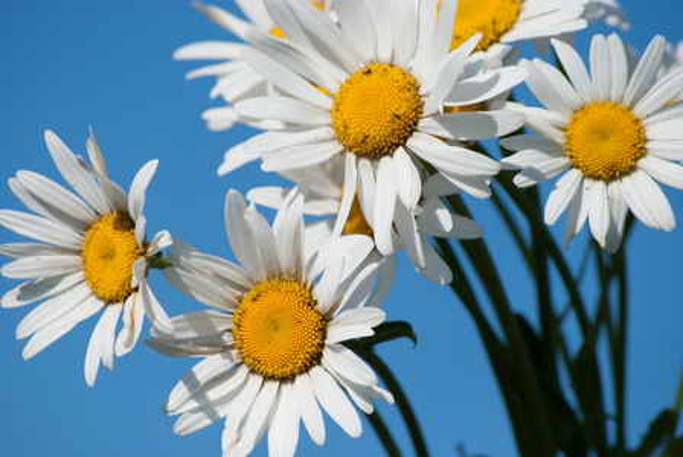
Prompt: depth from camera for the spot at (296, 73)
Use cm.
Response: Approx. 27.8 cm.

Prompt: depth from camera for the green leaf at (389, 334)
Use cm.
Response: Approx. 27.3 cm.

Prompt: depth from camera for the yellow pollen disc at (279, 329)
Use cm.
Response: Approx. 27.2 cm.

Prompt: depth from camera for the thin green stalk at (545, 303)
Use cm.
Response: Approx. 34.5 cm.

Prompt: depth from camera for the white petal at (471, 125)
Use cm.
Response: Approx. 25.6 cm.

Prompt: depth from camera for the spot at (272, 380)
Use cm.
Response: Approx. 27.6 cm.

